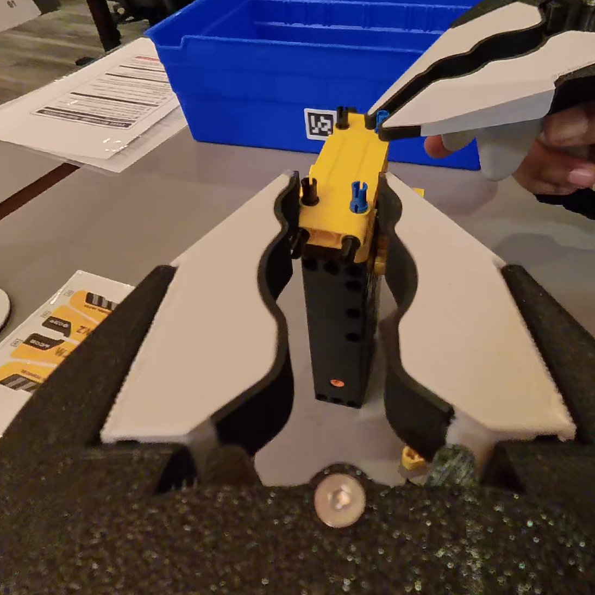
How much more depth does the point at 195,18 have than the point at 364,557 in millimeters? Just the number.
324

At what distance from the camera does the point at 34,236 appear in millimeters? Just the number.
338

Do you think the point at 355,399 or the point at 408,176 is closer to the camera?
point at 355,399

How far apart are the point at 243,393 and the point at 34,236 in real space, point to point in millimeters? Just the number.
327

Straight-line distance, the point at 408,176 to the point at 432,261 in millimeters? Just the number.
279

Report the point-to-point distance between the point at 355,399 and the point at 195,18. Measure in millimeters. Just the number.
365

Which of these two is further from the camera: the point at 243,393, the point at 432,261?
point at 432,261

